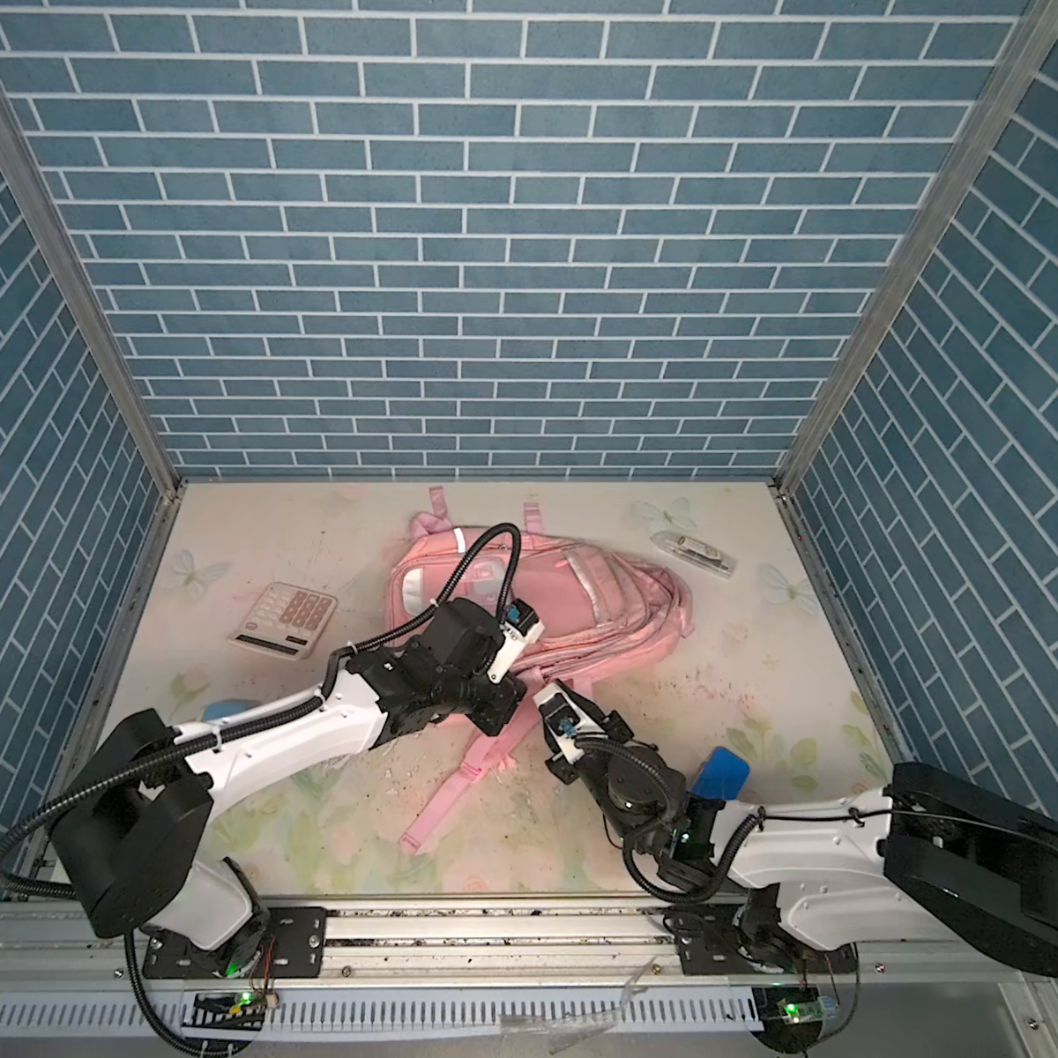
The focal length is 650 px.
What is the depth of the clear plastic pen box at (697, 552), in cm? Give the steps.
Actual size ≈ 13.6 cm
Opposite edges: (660, 533), (734, 570)
Apparent size = √((734 − 660)² + (570 − 533)²) = 83 px
Depth = focal length × actual size ÷ apparent size = 650 × 13.6 ÷ 83 = 106.5 cm
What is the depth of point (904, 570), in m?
0.963
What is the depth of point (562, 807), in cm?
85.5
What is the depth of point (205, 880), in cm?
55.0
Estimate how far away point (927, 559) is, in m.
0.914
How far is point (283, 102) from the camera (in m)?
0.787
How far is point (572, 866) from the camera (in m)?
0.813
